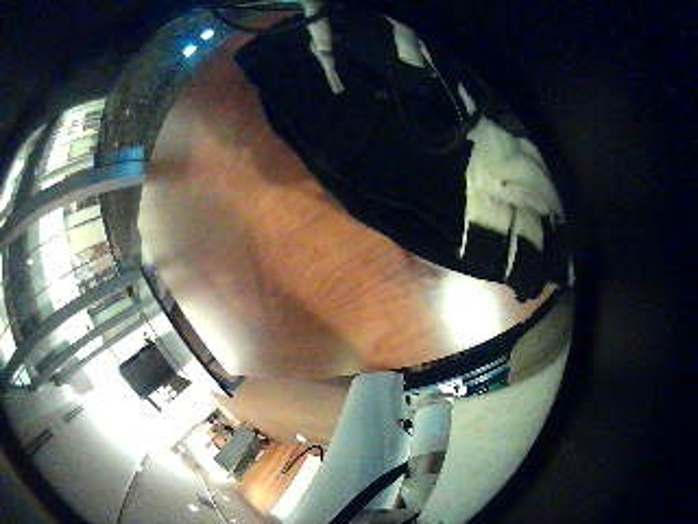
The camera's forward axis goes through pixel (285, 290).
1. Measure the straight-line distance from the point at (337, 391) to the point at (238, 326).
Roughly 157.3 centimetres.
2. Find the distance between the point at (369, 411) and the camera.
Roughly 73.5 centimetres.
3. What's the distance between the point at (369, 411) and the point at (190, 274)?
Looks like 109.3 centimetres.
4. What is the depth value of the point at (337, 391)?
I'd estimate 142.2 centimetres.
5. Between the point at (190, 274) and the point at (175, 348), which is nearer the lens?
The nearer one is the point at (190, 274).
